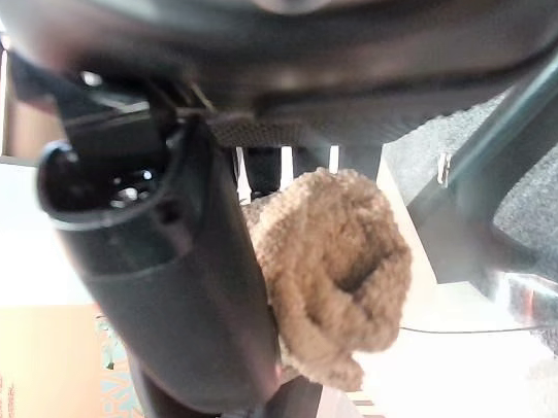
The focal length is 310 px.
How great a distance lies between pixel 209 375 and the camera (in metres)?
0.075

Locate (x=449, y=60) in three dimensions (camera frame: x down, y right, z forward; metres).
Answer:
(-0.024, 0.027, 0.052)

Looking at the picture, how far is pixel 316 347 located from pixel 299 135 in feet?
0.198

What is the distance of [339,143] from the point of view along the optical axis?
0.077 meters

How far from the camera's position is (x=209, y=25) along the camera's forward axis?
4.9 cm

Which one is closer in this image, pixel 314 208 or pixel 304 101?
pixel 304 101

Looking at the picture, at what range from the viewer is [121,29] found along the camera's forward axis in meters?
0.048

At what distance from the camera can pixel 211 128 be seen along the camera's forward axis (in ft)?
0.226

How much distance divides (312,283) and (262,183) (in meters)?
0.064

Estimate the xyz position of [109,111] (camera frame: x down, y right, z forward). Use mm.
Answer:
(-16, -29, 54)

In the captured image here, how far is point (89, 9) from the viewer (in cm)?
4.6

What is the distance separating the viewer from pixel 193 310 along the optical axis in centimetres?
6.3

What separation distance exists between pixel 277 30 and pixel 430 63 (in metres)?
0.025

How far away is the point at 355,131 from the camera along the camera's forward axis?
7.1cm

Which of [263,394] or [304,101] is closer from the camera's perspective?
[304,101]

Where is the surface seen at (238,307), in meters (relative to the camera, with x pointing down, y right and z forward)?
(0.023, -0.009, 0.071)

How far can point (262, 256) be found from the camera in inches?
3.47

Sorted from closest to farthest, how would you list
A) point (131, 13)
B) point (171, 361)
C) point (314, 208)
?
point (131, 13), point (171, 361), point (314, 208)

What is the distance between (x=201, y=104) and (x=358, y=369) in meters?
0.089

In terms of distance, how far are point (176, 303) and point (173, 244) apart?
1.5cm

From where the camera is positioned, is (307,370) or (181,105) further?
(307,370)

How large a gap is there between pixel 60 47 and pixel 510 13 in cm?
6.6

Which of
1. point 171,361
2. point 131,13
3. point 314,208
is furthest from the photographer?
point 314,208
